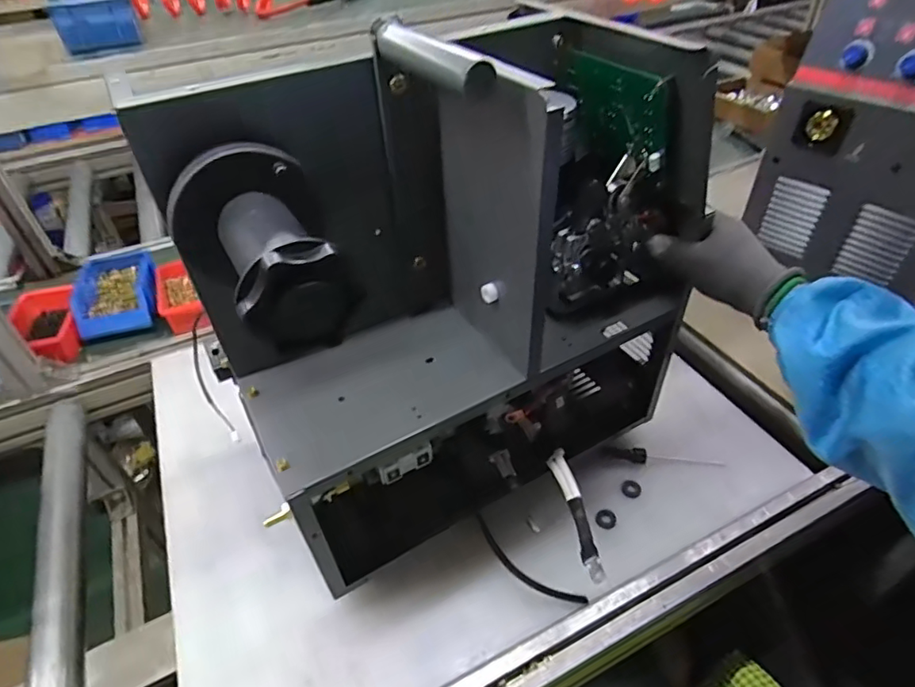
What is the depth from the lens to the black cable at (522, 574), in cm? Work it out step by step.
Opposite edges: (475, 515), (588, 603)
Physical span across the view ~ 14.2 cm
Span in pixels = sqrt((588 - 475)**2 + (603 - 515)**2) = 143 px
Focal length ~ 540 px
Depth = focal length * physical span / span in pixels = 540 * 14.2 / 143 = 53.6 cm
